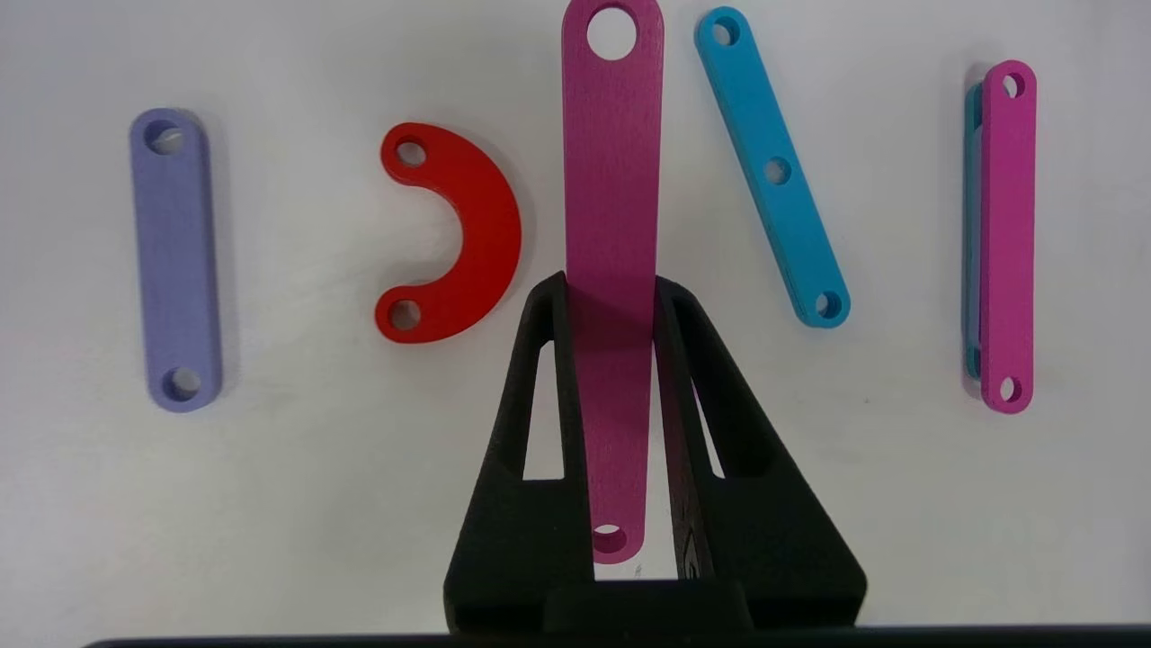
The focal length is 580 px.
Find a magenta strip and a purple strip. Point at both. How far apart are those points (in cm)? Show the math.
Magenta strip: at (612, 180), depth ≈ 11.2 cm
Purple strip: at (175, 259), depth ≈ 16.7 cm
Offset in the image plane ≈ 12.3 cm
Depth offset = 16.7 - 11.2 = 5.5 cm
Distance = √(offset in the image plane² + depth offset²) = √(12.3² + 5.5²) = 13.5 cm
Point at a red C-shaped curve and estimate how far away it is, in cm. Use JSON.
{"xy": [493, 233], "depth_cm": 18.5}
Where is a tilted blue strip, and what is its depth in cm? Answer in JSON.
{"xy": [773, 166], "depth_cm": 20.6}
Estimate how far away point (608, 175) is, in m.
0.11
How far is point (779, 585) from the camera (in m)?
0.07
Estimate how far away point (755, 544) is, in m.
0.07
